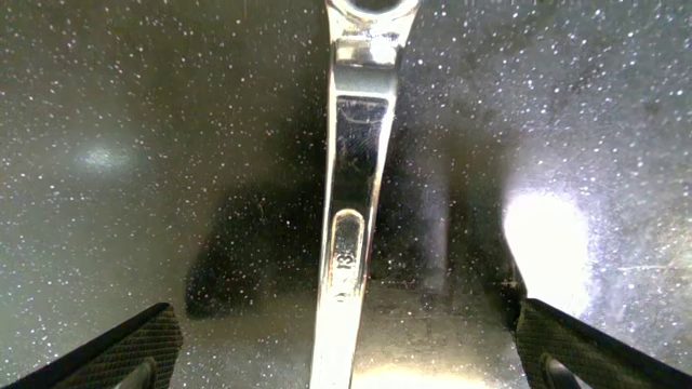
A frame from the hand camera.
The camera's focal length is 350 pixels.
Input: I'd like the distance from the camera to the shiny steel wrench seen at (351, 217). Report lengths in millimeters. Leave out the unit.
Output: 95
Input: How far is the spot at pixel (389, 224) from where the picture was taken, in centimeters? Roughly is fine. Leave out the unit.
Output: 10
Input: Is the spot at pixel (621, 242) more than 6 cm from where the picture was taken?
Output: yes
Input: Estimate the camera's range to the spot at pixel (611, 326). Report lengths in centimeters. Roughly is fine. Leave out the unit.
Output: 10
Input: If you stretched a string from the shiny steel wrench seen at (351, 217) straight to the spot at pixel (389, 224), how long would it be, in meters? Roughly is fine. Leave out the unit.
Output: 0.01
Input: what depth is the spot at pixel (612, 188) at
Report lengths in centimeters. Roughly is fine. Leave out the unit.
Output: 9
